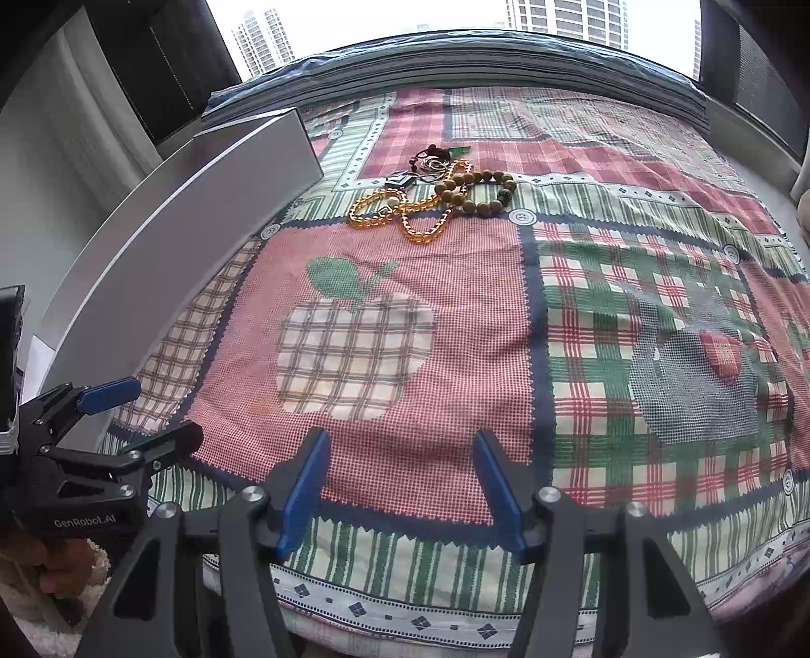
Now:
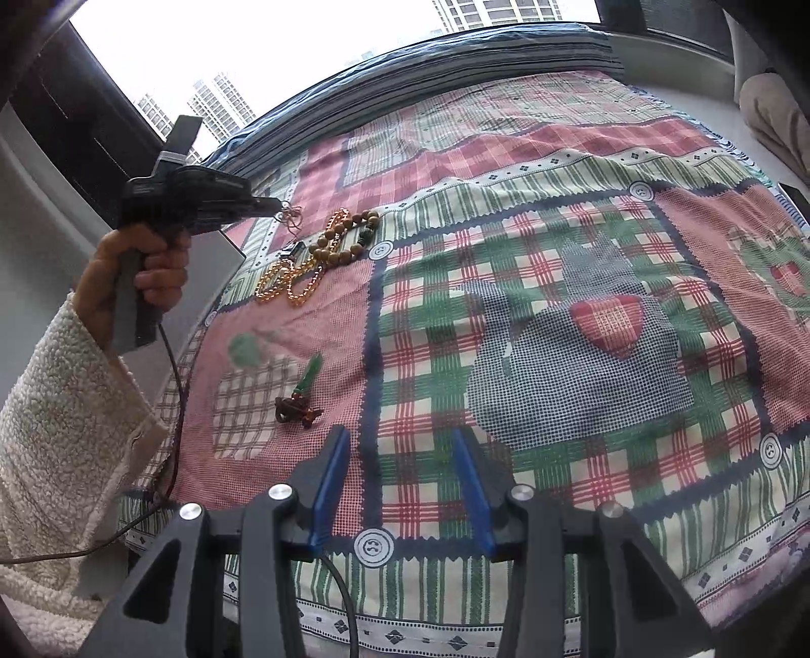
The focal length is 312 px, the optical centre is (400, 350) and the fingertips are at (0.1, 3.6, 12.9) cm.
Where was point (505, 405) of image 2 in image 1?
[660, 402]
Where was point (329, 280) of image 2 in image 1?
[463, 228]
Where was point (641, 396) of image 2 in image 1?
[737, 416]
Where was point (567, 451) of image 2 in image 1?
[697, 450]
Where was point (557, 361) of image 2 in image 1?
[690, 375]
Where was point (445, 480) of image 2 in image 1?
[612, 465]
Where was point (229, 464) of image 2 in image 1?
[322, 423]
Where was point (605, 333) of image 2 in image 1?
[720, 362]
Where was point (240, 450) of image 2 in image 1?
[341, 406]
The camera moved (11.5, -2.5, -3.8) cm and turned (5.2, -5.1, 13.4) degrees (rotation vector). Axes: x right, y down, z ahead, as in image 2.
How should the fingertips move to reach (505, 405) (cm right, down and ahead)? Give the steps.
Same point in image 1: (660, 402)
Lens distortion: too large to triangulate
Estimated depth: about 15.7 cm
Right of the camera: about 5.6 cm
Down from the camera: about 2.9 cm
From the fingertips = (right, down, depth) - fingertips = (5.6, 2.9, 15.7) - (0.1, 3.6, 12.9) = (5.5, -0.7, 2.8) cm
If I closed now, would that point be between the fingertips? no
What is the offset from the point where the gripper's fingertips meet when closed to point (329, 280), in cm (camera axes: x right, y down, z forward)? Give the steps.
Same point in image 1: (463, 228)
Lens distortion: small
Corrected for the turn = (463, 228) rotated by (-5.2, 5.1, -13.4) degrees = (463, 243)
Disparity in x = 463 - 329 = 134 px
Pixels from centre = 463 - 400 = 63 px
Depth = (focal length * move right - pixels from centre * move ahead) / disparity = (312 * 11.5 - 63 * (-3.8)) / 134 = (3588 - (-239.4)) / 134 = 3827.4 / 134 = 28.6 cm
Right of the camera: about -6.7 cm
Down from the camera: about -6.6 cm
From the fingertips = (right, down, depth) - fingertips = (-6.7, -6.6, 28.6) - (0.1, 3.6, 12.9) = (-6.8, -10.2, 15.7) cm
If I closed now, would that point be between the fingertips? no
